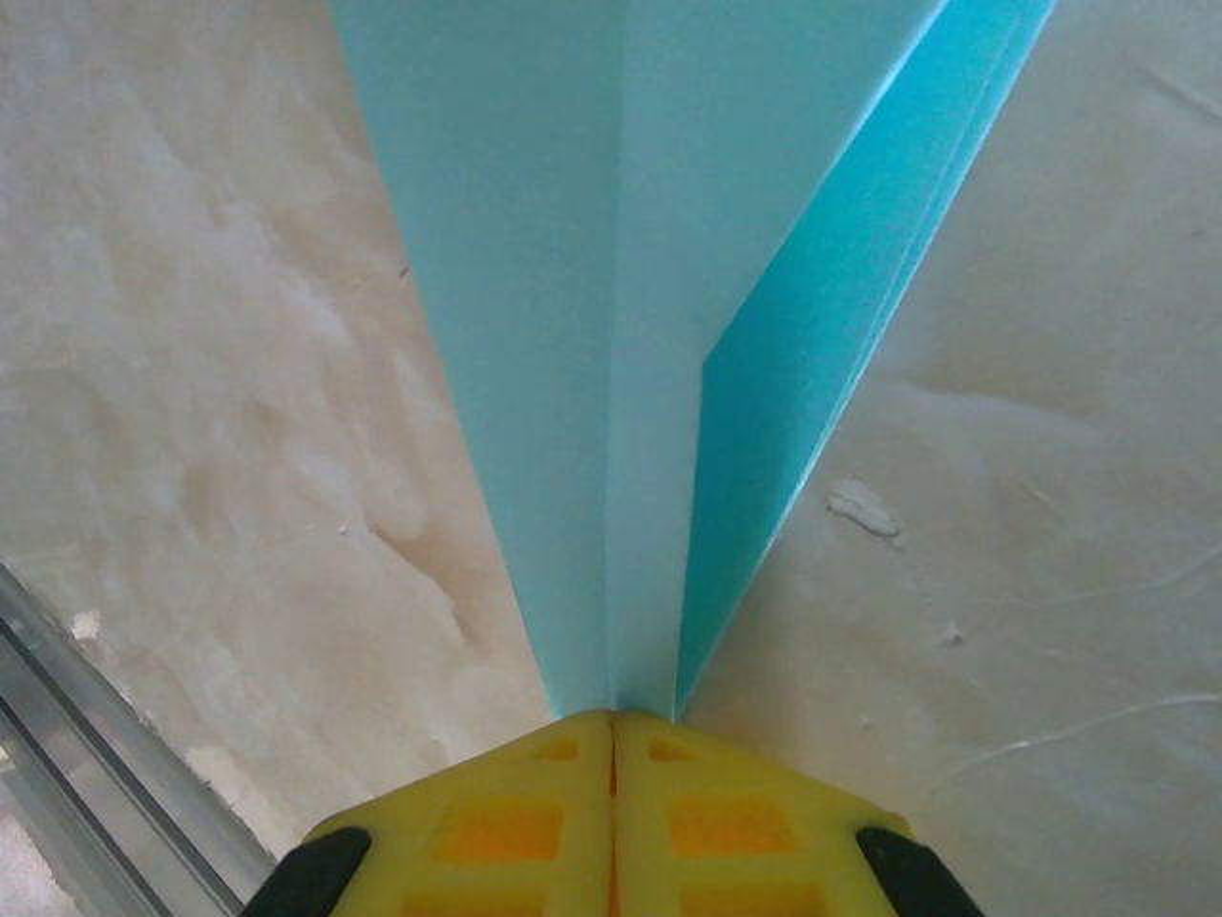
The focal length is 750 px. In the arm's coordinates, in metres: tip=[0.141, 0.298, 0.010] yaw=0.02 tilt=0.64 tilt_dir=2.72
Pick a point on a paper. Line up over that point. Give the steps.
Paper: pixel (604, 170)
Going straight down, the gripper lands at: (626, 742)
Offset right in the picture ≈ -0.003 m
Offset up in the picture ≈ 0.069 m
Picture right, in the arm's axes = (cos(yaw), sin(yaw)) = (cos(0.02), sin(0.02)) = (1.000, 0.020)
Picture up, in the arm's axes = (-sin(yaw), cos(yaw)) = (-0.020, 1.000)
Move = offset right × picture right + offset up × picture up = -0.003 × (1.000, 0.020) + 0.069 × (-0.020, 1.000) = (-0.004, 0.069) m
Target = tip + move = (0.141, 0.298) + (-0.004, 0.069) = (0.137, 0.367) m
Length of the move = √((-0.004)² + 0.069²) = 0.069 m
Already lined up (within 0.02 m)? 0.069 ≥ 0.02, so no
